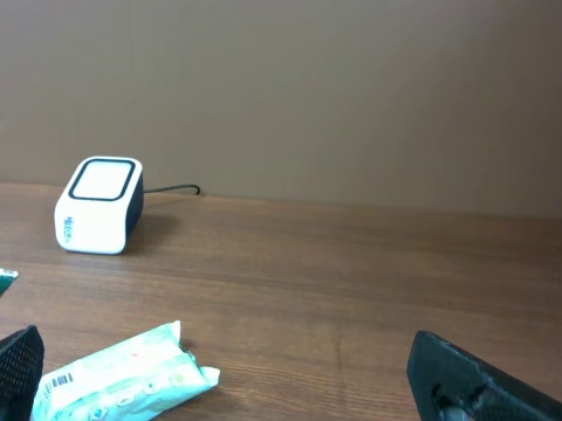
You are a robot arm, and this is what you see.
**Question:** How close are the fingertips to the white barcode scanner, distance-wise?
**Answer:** 39.2 cm

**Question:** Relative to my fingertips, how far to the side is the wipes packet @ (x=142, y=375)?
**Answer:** left 6.0 cm

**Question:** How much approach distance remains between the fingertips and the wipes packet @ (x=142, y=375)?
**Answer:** 12.1 cm

